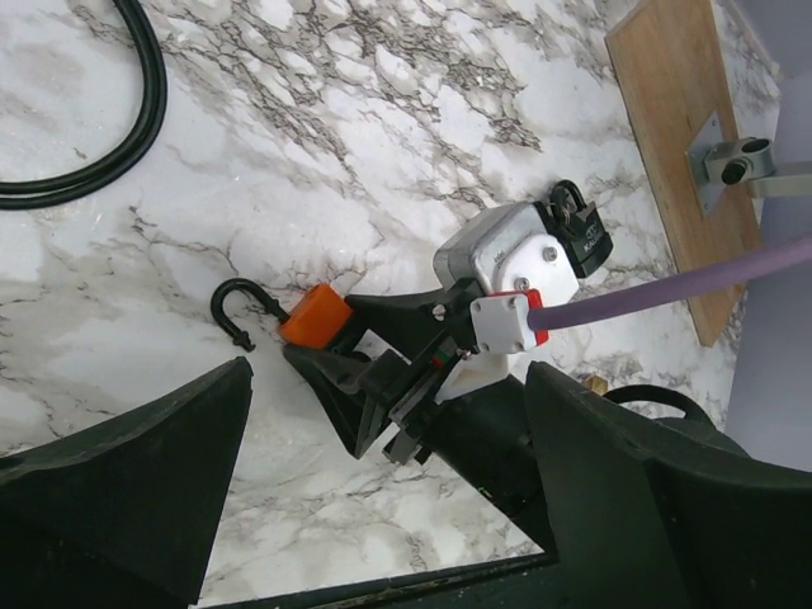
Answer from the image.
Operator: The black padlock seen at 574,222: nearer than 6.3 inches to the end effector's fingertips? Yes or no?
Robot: No
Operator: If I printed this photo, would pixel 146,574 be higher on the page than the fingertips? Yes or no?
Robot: No
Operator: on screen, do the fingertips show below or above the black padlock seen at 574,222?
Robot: Below
